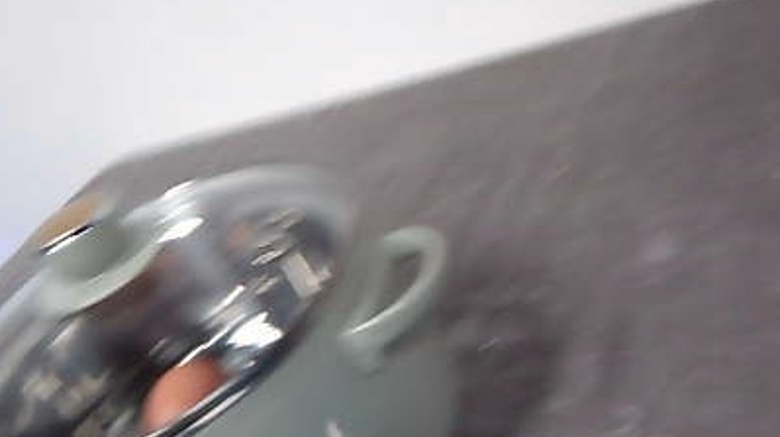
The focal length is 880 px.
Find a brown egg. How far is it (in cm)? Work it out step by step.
Pixel: (189, 383)
Endpoints: (142, 417), (215, 362)
Size in the image = sqrt((215 - 142)^2 + (417 - 362)^2) = 91 px
Physical size: about 4.8 cm
Depth = focal length * physical size / size in the image = 880 * 4.8 / 91 = 46.4 cm
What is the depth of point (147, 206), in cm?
51.8
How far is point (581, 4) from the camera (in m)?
0.780
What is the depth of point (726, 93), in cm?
59.9
